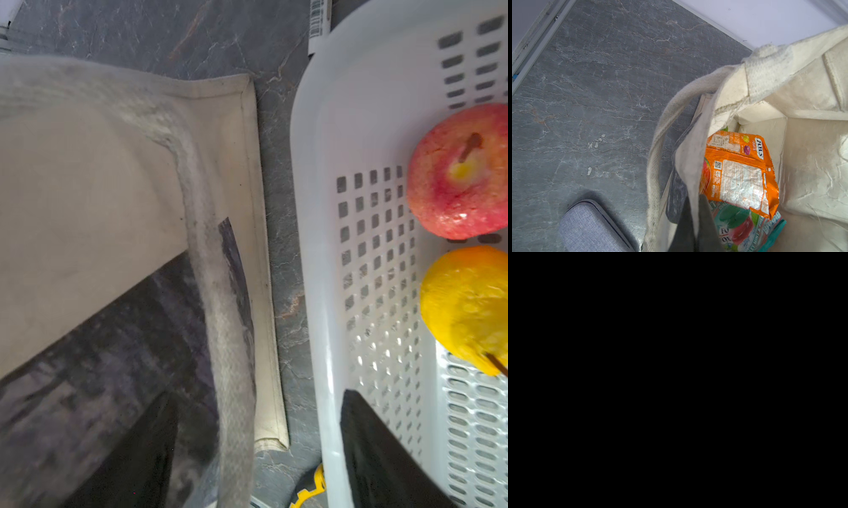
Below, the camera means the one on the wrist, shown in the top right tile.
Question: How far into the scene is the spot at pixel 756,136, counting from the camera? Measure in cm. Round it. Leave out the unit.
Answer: 25

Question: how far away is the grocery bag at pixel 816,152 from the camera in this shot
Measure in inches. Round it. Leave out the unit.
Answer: 8

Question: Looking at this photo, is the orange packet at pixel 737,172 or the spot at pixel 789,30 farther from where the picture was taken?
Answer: spot at pixel 789,30

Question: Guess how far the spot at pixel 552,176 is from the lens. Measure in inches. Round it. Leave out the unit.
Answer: 11

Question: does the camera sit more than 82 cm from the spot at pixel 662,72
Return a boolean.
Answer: False

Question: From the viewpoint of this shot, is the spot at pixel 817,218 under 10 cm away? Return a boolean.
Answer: False

